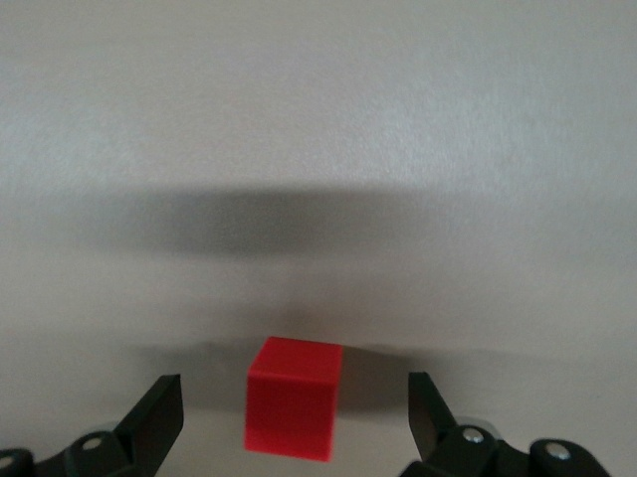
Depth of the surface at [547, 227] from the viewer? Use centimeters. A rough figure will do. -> Approximately 15 centimetres
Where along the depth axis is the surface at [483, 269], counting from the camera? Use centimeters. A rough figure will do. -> Approximately 16 centimetres
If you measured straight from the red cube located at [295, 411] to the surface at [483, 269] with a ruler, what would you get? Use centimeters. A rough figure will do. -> Approximately 9 centimetres
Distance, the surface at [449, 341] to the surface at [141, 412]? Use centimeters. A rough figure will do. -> Approximately 12 centimetres
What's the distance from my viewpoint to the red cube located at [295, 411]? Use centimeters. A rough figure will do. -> Approximately 14 centimetres
